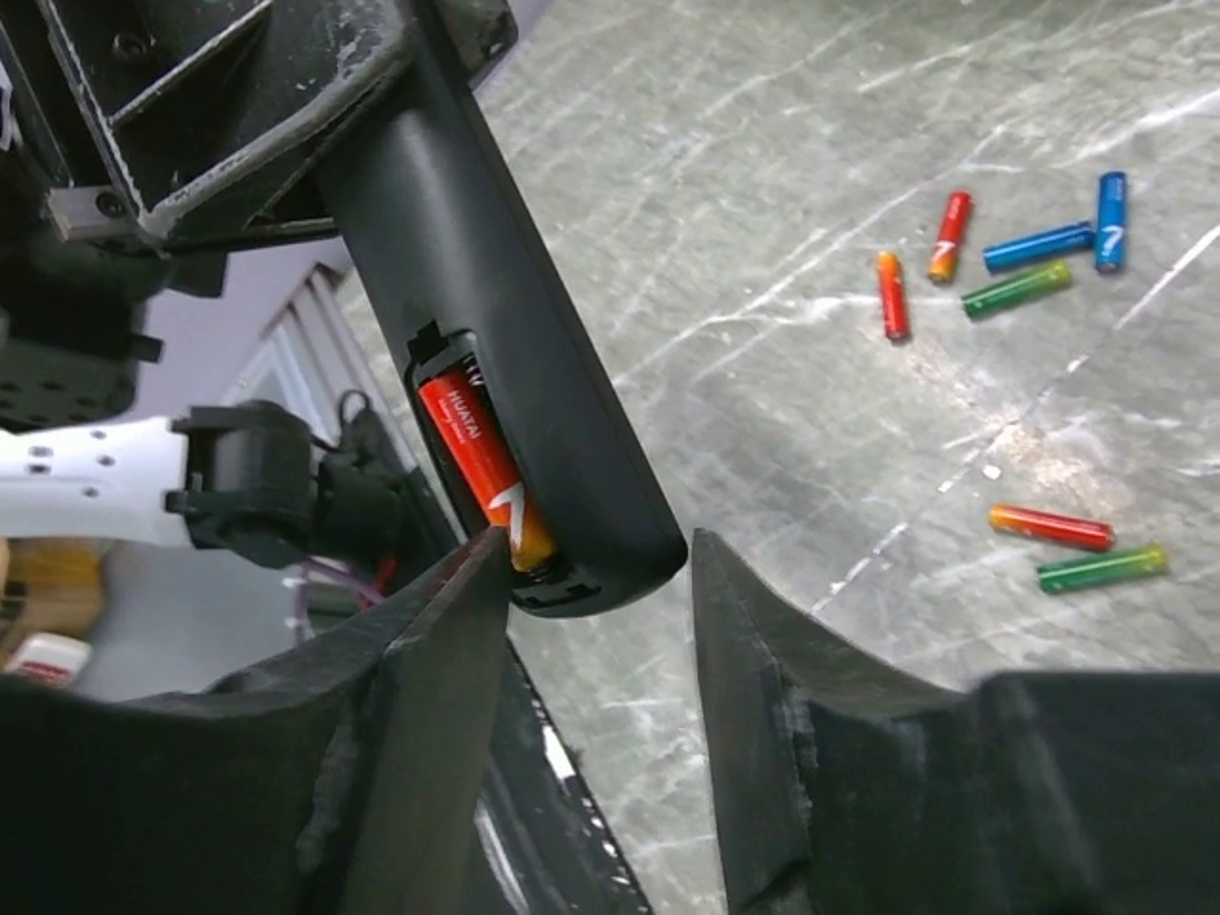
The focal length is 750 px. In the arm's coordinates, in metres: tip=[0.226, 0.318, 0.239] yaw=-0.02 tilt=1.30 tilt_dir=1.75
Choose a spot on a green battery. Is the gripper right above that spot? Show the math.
Green battery: at (1125, 563)
Where the gripper would land: (597, 546)
Offset right in the image ≈ 0.083 m
Offset up in the image ≈ 0.026 m (as if seen from straight overhead; perspective puts the point's pixel below the landing spot)
Image right, in the arm's axes = (cos(yaw), sin(yaw)) = (cos(-0.02), sin(-0.02)) = (1.000, -0.020)
Image up, in the arm's axes = (-sin(yaw), cos(yaw)) = (0.020, 1.000)
Move = offset right * image right + offset up * image up = 0.083 * (1.000, -0.020) + 0.026 * (0.020, 1.000) = (0.084, 0.024) m
Goal = tip + move = (0.226, 0.318) + (0.084, 0.024) = (0.310, 0.342) m
Distance to move = sqrt(0.084^2 + 0.024^2) = 0.087 m
Lined up (within 0.02 m)? 0.087 >= 0.02, so no
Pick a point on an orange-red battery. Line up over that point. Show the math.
Orange-red battery: at (460, 414)
Where the gripper would land: (597, 546)
Offset right in the image ≈ -0.015 m
Offset up in the image ≈ 0.024 m
Image right, in the arm's axes = (cos(yaw), sin(yaw)) = (cos(-0.02), sin(-0.02)) = (1.000, -0.020)
Image up, in the arm's axes = (-sin(yaw), cos(yaw)) = (0.020, 1.000)
Move = offset right * image right + offset up * image up = -0.015 * (1.000, -0.020) + 0.024 * (0.020, 1.000) = (-0.015, 0.024) m
Goal = tip + move = (0.226, 0.318) + (-0.015, 0.024) = (0.211, 0.342) m
Distance to move = sqrt((-0.015)^2 + 0.024^2) = 0.028 m
Lined up already (within 0.02 m)? 0.028 >= 0.02, so no
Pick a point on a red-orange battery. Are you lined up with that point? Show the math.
Red-orange battery: at (942, 267)
Where the gripper would land: (597, 546)
Offset right in the image ≈ 0.038 m
Offset up in the image ≈ 0.171 m
Image right, in the arm's axes = (cos(yaw), sin(yaw)) = (cos(-0.02), sin(-0.02)) = (1.000, -0.020)
Image up, in the arm's axes = (-sin(yaw), cos(yaw)) = (0.020, 1.000)
Move = offset right * image right + offset up * image up = 0.038 * (1.000, -0.020) + 0.171 * (0.020, 1.000) = (0.041, 0.170) m
Goal = tip + move = (0.226, 0.318) + (0.041, 0.170) = (0.267, 0.488) m
Distance to move = sqrt(0.041^2 + 0.170^2) = 0.175 m
Lined up (within 0.02 m)? 0.175 >= 0.02, so no
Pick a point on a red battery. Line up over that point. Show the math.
Red battery: at (896, 319)
Where the gripper would land: (597, 546)
Offset right in the image ≈ 0.013 m
Offset up in the image ≈ 0.151 m
Image right, in the arm's axes = (cos(yaw), sin(yaw)) = (cos(-0.02), sin(-0.02)) = (1.000, -0.020)
Image up, in the arm's axes = (-sin(yaw), cos(yaw)) = (0.020, 1.000)
Move = offset right * image right + offset up * image up = 0.013 * (1.000, -0.020) + 0.151 * (0.020, 1.000) = (0.016, 0.151) m
Goal = tip + move = (0.226, 0.318) + (0.016, 0.151) = (0.242, 0.469) m
Distance to move = sqrt(0.016^2 + 0.151^2) = 0.152 m
Lined up already (within 0.02 m)? 0.152 >= 0.02, so no
